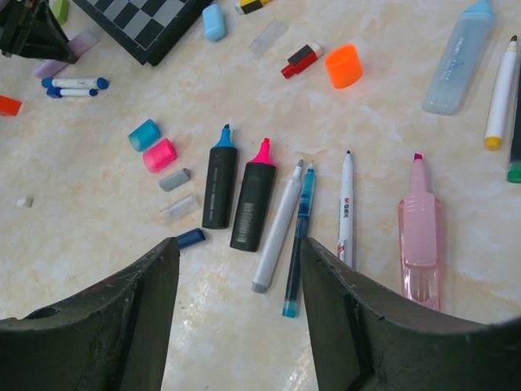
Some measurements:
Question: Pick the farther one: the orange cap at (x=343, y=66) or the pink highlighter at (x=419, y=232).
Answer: Probably the orange cap.

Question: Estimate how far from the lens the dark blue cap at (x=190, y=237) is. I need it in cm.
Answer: 31.1 cm or so.

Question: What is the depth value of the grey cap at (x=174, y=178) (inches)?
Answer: 13.6 in, roughly.

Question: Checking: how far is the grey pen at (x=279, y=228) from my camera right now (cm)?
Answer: The camera is 27.6 cm from the grey pen at (x=279, y=228).

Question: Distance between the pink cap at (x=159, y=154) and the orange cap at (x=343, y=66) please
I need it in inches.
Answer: That's roughly 7.6 in.

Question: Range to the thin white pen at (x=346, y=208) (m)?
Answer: It's 0.257 m away.

